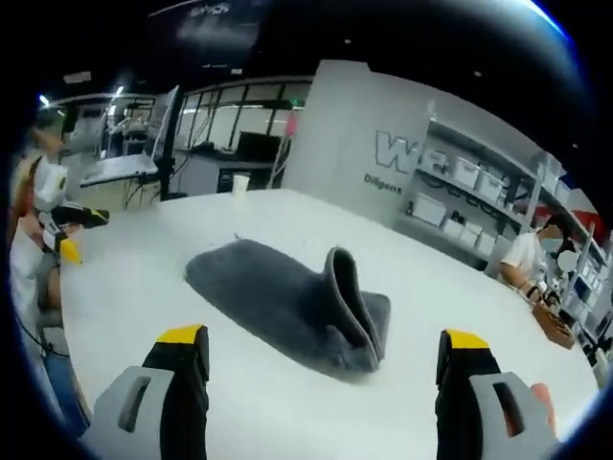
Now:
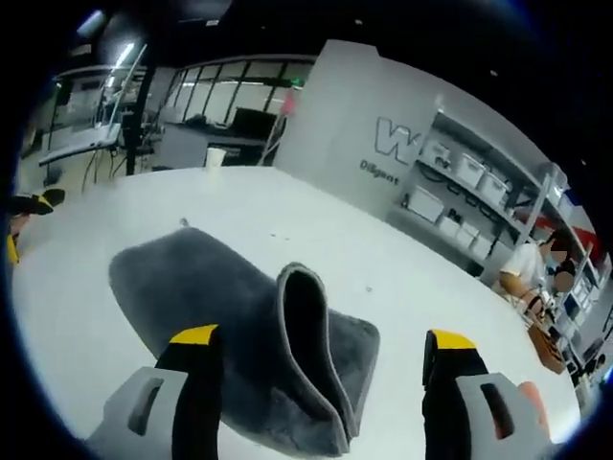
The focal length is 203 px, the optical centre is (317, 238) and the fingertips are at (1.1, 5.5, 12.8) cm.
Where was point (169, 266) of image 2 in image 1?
[239, 264]
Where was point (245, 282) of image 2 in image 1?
[296, 270]
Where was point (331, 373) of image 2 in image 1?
[366, 315]
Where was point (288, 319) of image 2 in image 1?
[337, 278]
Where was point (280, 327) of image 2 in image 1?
[332, 282]
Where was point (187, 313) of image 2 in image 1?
[261, 291]
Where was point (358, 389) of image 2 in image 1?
[380, 332]
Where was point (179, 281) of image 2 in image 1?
[250, 272]
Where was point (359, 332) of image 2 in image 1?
[376, 299]
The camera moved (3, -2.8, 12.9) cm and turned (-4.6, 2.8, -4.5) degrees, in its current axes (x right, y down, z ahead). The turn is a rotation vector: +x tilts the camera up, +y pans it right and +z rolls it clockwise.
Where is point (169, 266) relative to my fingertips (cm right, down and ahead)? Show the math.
Match in image 1: (239, 264)
Lens distortion: too large to triangulate
Depth ≈ 20.2 cm
Right of the camera ≈ -18.5 cm
Down from the camera ≈ 3.5 cm
Offset = (right, down, depth) - fingertips = (-18.5, 3.5, 20.2) - (1.1, 5.5, 12.8) = (-19.6, -2.0, 7.4) cm
Would closing now pinch that exact spot? no
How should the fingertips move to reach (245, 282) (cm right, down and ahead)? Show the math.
Match in image 1: (296, 270)
Lens distortion: too large to triangulate
Depth ≈ 24.1 cm
Right of the camera ≈ -9.0 cm
Down from the camera ≈ 5.5 cm
Offset = (right, down, depth) - fingertips = (-9.0, 5.5, 24.1) - (1.1, 5.5, 12.8) = (-10.1, 0.0, 11.3) cm
Would closing now pinch that exact spot? no
